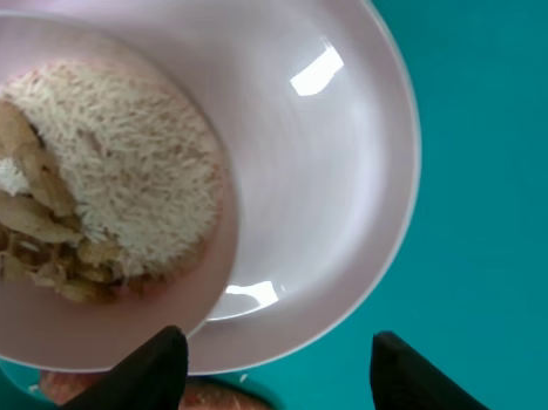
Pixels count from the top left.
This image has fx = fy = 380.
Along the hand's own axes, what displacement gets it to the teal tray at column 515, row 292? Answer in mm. The fingertips will meet the teal tray at column 515, row 292 after a gripper-frame move of 128 mm right, 56 mm down and 94 mm forward.
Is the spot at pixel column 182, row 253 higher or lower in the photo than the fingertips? In the photo, the spot at pixel column 182, row 253 appears higher than the fingertips.
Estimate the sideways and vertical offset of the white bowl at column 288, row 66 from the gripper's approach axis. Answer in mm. It's 4 mm right and 58 mm up in the gripper's frame.
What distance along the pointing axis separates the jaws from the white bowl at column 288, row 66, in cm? Something like 9.3 cm.
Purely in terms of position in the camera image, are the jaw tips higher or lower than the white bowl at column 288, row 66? The jaw tips are lower in the camera image.
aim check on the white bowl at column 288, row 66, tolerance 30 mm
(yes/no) No.
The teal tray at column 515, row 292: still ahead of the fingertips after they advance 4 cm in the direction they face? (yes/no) Yes.
